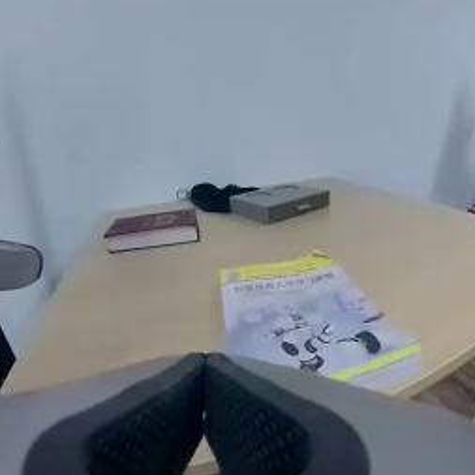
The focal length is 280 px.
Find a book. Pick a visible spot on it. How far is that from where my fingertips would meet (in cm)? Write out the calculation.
Where the fingertips would meet: pixel (190, 352), depth: about 10.7 cm
Book: pixel (175, 228), depth: about 65.0 cm
Ahead = object depth - fingertip depth = 65.0 - 10.7 = 54.3 cm
Right of the fingertips: about -6.9 cm
Down from the fingertips: about -3.2 cm
Straight-line distance = sqrt(ahead^2 + right^2 + down^2) = sqrt(54.3^2 + (-6.9)^2 + (-3.2)^2) = 54.8 cm
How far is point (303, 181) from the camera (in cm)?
122.5
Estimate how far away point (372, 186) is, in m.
1.314
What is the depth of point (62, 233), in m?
1.066
